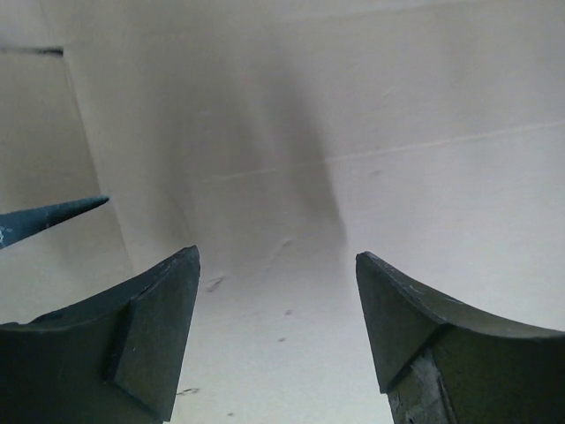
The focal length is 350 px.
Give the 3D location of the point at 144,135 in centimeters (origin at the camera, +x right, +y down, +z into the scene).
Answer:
(-5.9, -3.4, 14.4)

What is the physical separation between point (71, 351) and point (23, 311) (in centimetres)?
13.3

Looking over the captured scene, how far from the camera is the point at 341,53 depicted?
149 millimetres

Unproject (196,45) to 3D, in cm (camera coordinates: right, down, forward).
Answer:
(-3.5, -6.9, 13.9)

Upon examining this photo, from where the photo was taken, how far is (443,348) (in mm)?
69

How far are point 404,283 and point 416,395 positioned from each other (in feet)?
0.101

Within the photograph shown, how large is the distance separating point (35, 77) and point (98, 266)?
0.268 feet

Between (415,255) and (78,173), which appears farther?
(415,255)

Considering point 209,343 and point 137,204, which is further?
point 209,343

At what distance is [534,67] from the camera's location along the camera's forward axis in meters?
0.165

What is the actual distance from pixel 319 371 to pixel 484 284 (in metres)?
0.108

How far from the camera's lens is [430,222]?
180 mm

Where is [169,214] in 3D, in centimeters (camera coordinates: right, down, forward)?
(-5.1, 0.0, 15.4)

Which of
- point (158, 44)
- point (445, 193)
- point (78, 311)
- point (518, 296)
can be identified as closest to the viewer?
point (78, 311)

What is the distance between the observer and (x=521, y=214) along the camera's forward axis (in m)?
0.188

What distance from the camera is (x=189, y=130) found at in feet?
0.484

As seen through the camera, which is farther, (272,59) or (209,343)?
(209,343)

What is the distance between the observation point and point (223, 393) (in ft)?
0.623

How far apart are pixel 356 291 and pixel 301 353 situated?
0.152 ft

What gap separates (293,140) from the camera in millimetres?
156

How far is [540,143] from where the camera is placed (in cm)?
17.8

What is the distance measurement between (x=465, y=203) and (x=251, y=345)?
5.36 inches

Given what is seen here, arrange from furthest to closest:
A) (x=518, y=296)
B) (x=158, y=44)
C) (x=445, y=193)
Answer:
1. (x=518, y=296)
2. (x=445, y=193)
3. (x=158, y=44)
